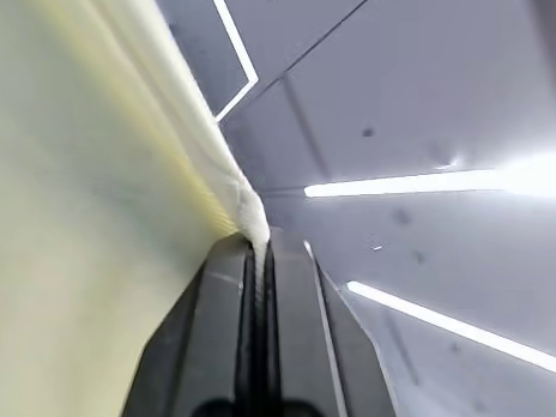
the spot at pixel x=292, y=328 distance from viewpoint (centimetres) = 6.3
camera range to the spot at pixel x=195, y=209 (centimetres) = 8.8
closer to camera (the spot at pixel x=273, y=326 vs the spot at pixel x=158, y=240) = spot at pixel x=273, y=326
